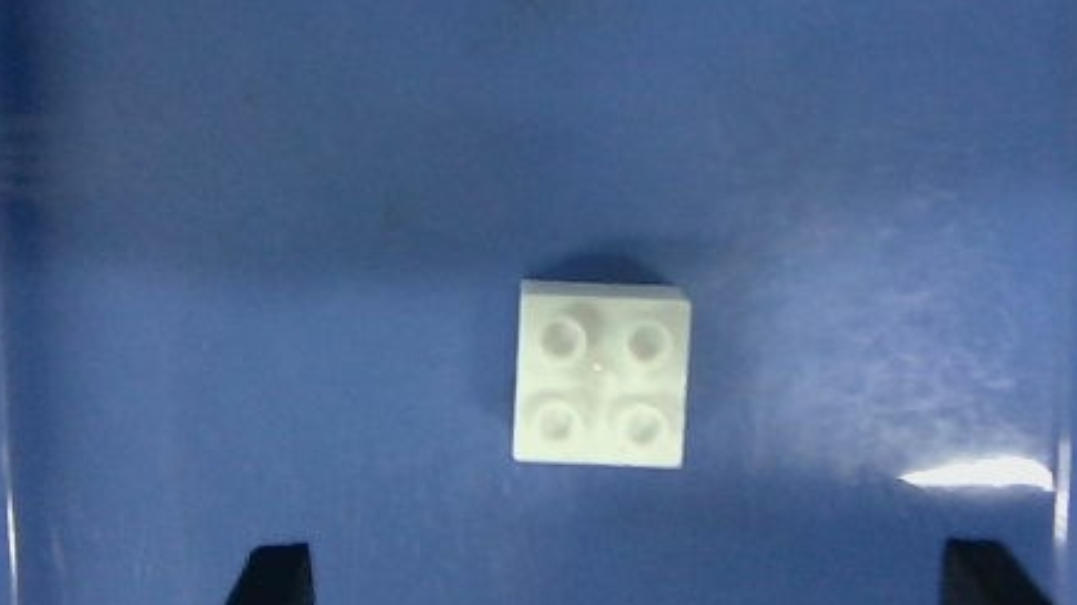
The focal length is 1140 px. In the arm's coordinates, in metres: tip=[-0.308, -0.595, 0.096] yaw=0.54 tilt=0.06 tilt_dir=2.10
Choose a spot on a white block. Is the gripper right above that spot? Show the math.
White block: pixel (601, 349)
Where the gripper would land: (605, 417)
Error right in the image ≈ -0.001 m
Error up in the image ≈ 0.014 m
Image right, in the arm's axes = (cos(yaw), sin(yaw)) = (cos(0.54), sin(0.54)) = (0.858, 0.514)
Image up, in the arm's axes = (-sin(yaw), cos(yaw)) = (-0.514, 0.858)
Move = error right × image right + error up × image up = -0.001 × (0.858, 0.514) + 0.014 × (-0.514, 0.858) = (-0.008, 0.011) m
Goal = tip + move = (-0.308, -0.595) + (-0.008, 0.011) = (-0.316, -0.584) m
Length of the move = √((-0.008)² + 0.011²) = 0.014 m
Lined up (within 0.02 m)? 0.014 < 0.02, so yes
